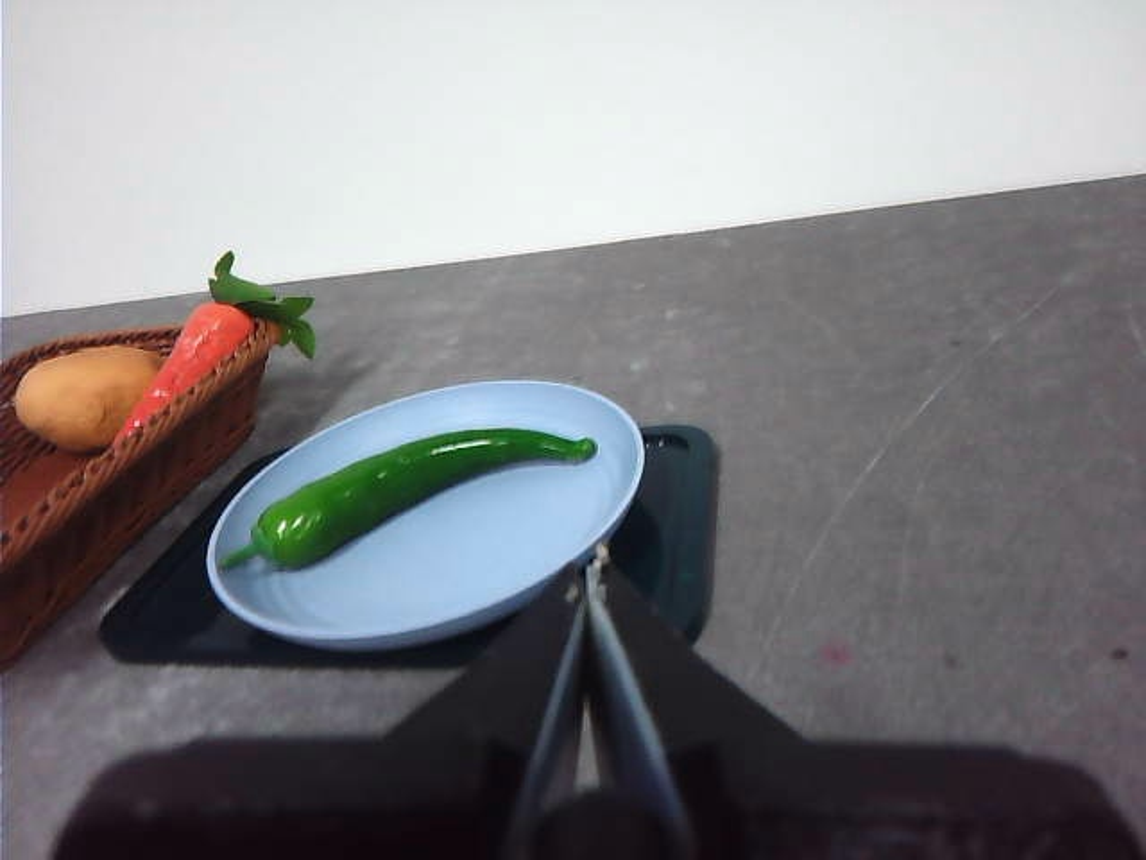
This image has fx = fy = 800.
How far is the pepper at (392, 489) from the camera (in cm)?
37.0
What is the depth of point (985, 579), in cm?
30.0
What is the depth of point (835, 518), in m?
0.345
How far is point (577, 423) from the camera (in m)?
0.413
